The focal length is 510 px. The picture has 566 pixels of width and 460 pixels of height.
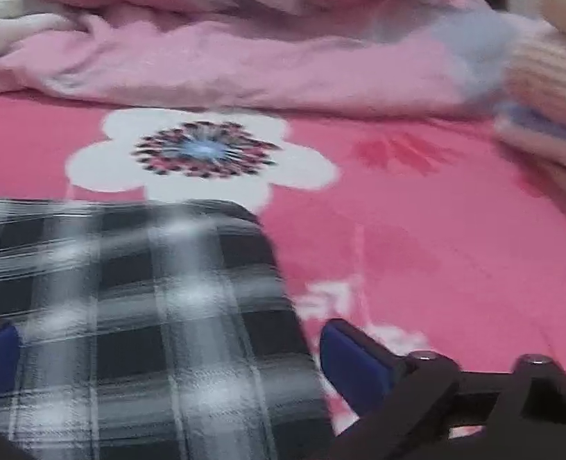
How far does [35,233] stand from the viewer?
0.883ft

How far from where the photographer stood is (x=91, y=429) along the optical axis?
17.0 cm

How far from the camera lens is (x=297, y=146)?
19.41 inches

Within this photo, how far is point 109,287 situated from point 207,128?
1.005ft

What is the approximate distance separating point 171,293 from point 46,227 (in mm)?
100

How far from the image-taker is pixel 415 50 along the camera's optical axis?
0.623 m

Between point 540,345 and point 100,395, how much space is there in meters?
0.236

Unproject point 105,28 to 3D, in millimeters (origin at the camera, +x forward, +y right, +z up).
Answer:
(609, -225, 265)

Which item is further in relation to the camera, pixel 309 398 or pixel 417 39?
pixel 417 39

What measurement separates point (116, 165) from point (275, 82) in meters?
0.215

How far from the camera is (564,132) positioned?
43.1 cm

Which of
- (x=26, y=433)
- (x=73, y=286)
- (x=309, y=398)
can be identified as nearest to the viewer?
(x=26, y=433)

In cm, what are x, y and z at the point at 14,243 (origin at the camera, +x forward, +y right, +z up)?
(26.1, -14.9, -0.9)

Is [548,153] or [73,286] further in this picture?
[548,153]

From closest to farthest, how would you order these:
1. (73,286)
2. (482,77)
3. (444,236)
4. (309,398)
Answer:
1. (309,398)
2. (73,286)
3. (444,236)
4. (482,77)

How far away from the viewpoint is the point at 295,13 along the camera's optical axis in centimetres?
64.8

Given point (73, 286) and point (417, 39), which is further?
point (417, 39)

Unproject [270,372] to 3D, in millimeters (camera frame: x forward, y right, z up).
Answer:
(199, -3, -56)

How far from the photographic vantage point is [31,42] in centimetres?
56.8

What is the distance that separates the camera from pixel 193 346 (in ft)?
0.670

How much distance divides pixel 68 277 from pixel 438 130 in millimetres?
456

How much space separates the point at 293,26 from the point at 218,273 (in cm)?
50.1

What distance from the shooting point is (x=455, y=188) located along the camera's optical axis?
0.445 m
